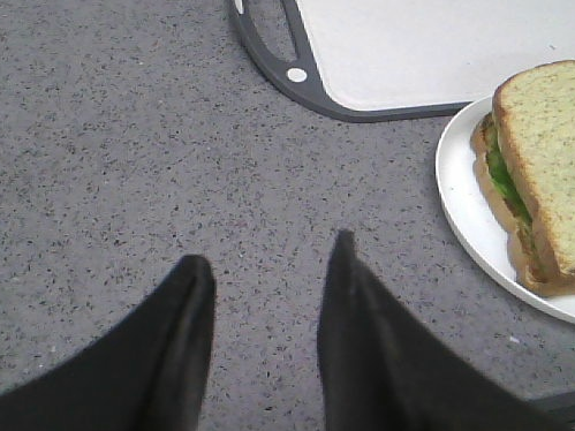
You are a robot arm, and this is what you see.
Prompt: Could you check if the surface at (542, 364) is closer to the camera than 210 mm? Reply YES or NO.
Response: NO.

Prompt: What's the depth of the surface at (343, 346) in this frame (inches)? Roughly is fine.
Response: Roughly 4 in.

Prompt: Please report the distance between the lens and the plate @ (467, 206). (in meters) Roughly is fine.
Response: Roughly 0.37 m.

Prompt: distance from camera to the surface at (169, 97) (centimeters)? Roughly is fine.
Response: Roughly 41 cm.

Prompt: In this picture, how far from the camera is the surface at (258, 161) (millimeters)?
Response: Roughly 381 mm.

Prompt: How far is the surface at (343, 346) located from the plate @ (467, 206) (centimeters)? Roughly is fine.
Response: Roughly 28 cm.

